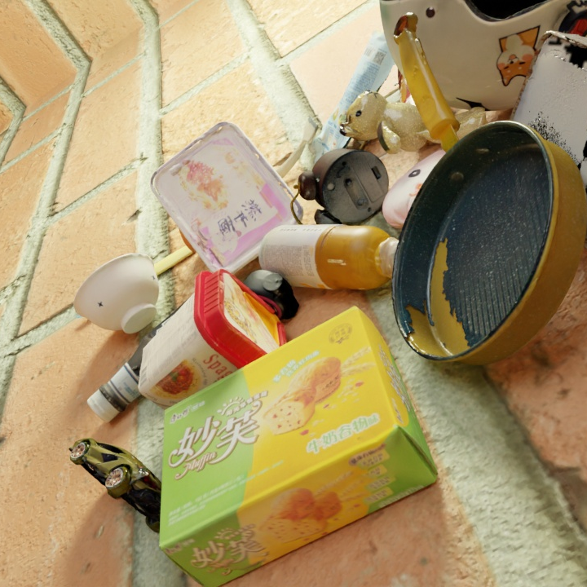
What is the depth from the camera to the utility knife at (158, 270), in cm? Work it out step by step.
Edge pixels: (74, 307), (190, 249)
True span parallel to the image plane ~ 18.5 cm
Span in pixels = sqrt((190 - 74)**2 + (307 - 249)**2) = 130 px
Focal length ~ 750 px
Depth = focal length * true span / span in pixels = 750 * 18.5 / 130 = 106.7 cm
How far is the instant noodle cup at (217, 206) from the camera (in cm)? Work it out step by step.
Edge pixels: (175, 155), (256, 258)
True span parallel to the image plane ~ 16.5 cm
Span in pixels = sqrt((256 - 175)**2 + (258 - 155)**2) = 131 px
Depth = focal length * true span / span in pixels = 750 * 16.5 / 131 = 94.5 cm
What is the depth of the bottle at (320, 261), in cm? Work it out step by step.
Edge pixels: (259, 255), (394, 258)
True span parallel to the image plane ~ 14.0 cm
Span in pixels = sqrt((394 - 259)**2 + (258 - 255)**2) = 135 px
Depth = focal length * true span / span in pixels = 750 * 14.0 / 135 = 77.8 cm
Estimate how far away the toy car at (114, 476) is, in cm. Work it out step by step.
Edge pixels: (71, 447), (159, 525)
True span parallel to the image plane ~ 11.0 cm
Span in pixels = sqrt((159 - 71)**2 + (525 - 447)**2) = 118 px
Depth = focal length * true span / span in pixels = 750 * 11.0 / 118 = 69.9 cm
